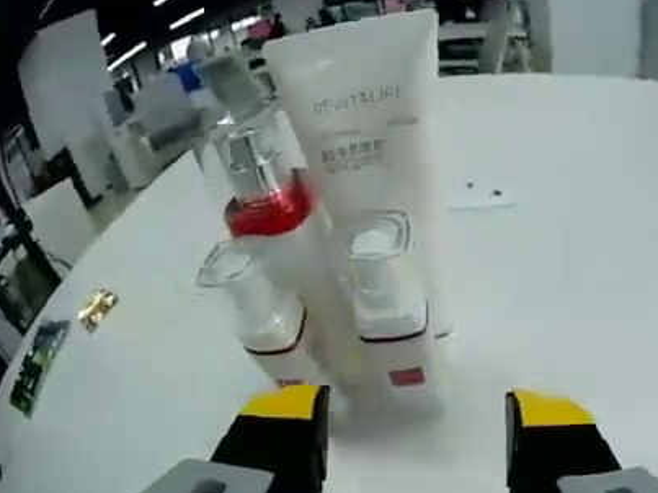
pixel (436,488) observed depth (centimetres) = 14.0
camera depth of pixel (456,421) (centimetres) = 16.6
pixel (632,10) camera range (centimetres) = 123.1
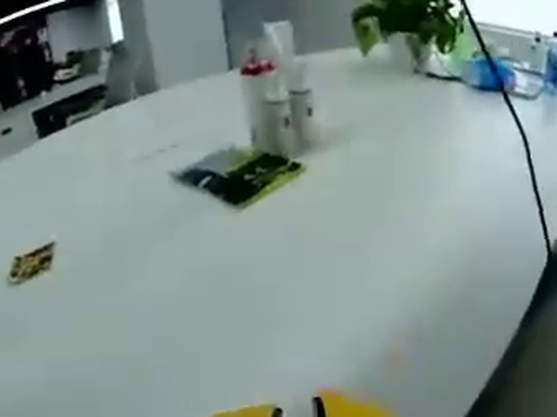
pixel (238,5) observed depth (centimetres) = 331.2
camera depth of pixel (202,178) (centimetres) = 45.2
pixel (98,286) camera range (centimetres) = 29.9
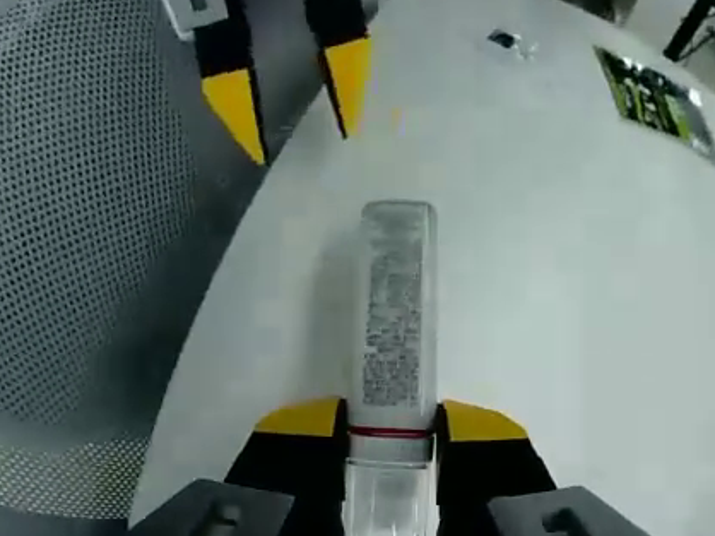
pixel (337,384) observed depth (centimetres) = 15.5
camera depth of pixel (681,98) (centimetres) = 23.9
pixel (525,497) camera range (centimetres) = 5.4
